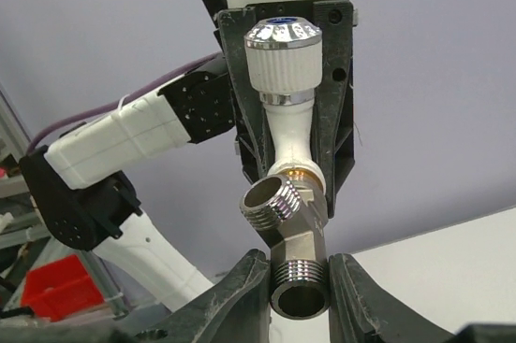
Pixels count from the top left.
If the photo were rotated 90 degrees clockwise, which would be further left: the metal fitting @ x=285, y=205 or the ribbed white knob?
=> the metal fitting
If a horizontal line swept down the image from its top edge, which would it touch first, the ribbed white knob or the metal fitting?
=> the ribbed white knob
